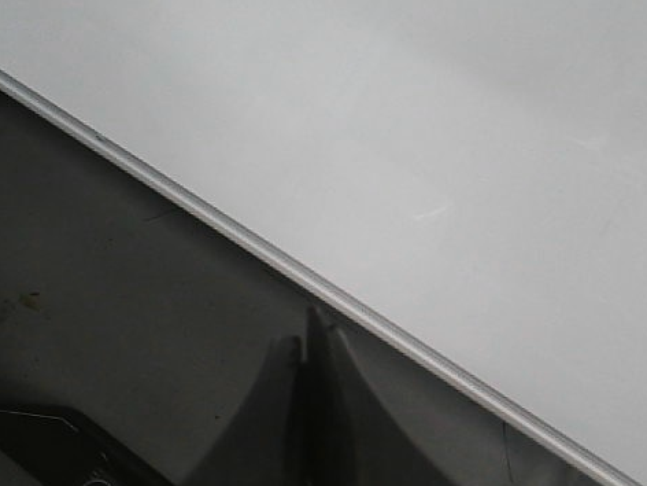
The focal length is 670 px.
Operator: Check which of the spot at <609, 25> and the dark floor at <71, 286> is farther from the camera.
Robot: The dark floor at <71, 286>
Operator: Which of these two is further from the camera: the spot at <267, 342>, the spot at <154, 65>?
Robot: The spot at <267, 342>
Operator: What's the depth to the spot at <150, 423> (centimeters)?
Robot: Roughly 101.4 centimetres
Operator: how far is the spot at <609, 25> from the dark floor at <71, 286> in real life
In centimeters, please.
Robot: Roughly 90.6 centimetres
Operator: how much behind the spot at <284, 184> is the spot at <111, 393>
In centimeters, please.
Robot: Roughly 55.0 centimetres
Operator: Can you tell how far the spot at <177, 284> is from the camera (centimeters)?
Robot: Roughly 105.8 centimetres
